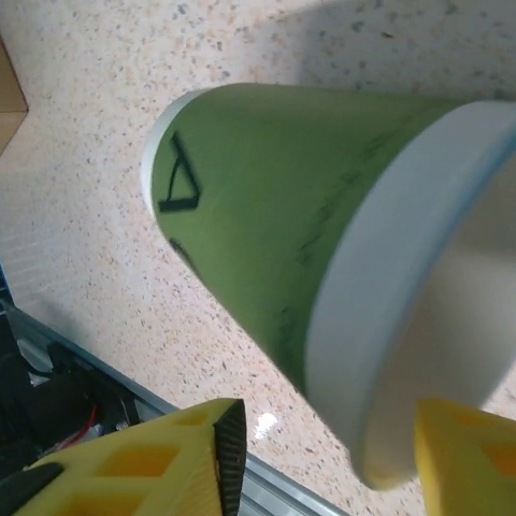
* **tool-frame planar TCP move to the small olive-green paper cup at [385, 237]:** 0.9 cm right, then 4.7 cm up
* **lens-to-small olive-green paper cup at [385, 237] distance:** 6.5 cm
